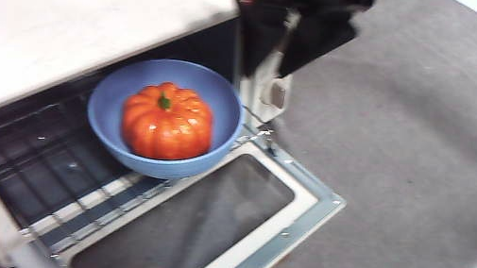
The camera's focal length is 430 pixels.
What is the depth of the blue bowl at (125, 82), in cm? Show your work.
Real size: about 13.3 cm
Opposite edges: (89, 119), (242, 119)
Apparent size = 242 - 89 = 153 px
Depth = focal length * real size / apparent size = 430 * 13.3 / 153 = 37.4 cm
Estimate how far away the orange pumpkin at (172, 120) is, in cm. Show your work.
Real size: about 8.0 cm
Opposite edges: (122, 120), (212, 120)
Apparent size = 212 - 122 = 90 px
Depth = focal length * real size / apparent size = 430 * 8.0 / 90 = 38.2 cm
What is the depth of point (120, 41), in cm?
33.3
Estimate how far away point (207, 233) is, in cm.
47.9
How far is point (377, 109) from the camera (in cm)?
66.3
